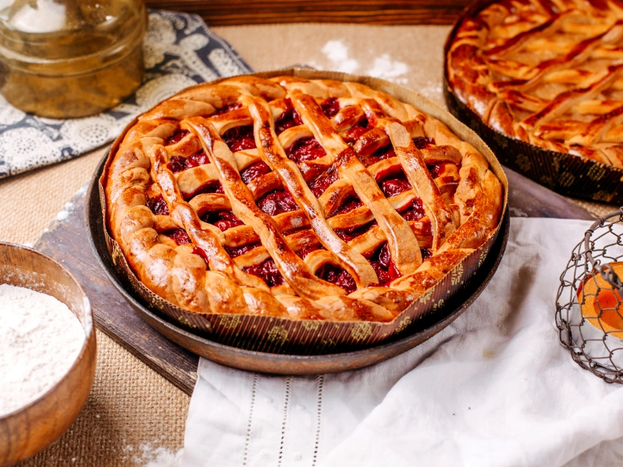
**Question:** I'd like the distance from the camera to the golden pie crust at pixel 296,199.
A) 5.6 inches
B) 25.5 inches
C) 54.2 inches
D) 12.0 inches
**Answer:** B

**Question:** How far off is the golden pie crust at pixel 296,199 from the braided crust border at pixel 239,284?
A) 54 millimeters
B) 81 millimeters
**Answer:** B

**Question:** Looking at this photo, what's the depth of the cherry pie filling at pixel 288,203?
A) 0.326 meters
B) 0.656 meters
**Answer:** B

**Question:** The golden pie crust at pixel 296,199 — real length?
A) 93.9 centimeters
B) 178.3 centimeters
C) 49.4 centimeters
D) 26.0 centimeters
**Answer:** D

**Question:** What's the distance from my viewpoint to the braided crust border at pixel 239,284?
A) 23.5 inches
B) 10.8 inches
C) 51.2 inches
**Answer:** A

